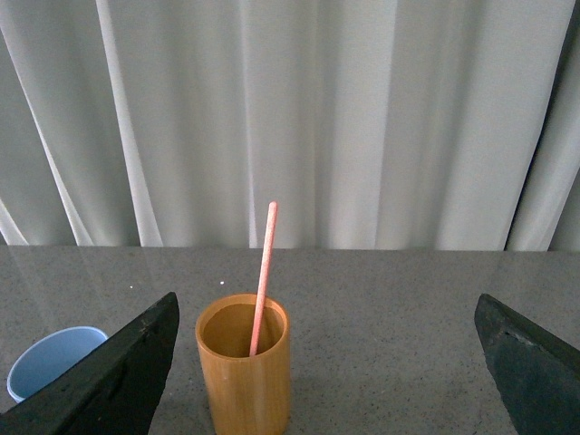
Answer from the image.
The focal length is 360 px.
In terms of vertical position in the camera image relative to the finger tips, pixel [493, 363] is further down.
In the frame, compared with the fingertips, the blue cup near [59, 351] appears lower.
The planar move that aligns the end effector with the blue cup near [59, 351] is 23.0 centimetres to the left and 20.9 centimetres down.
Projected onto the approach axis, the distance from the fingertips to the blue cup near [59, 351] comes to 15.8 centimetres.
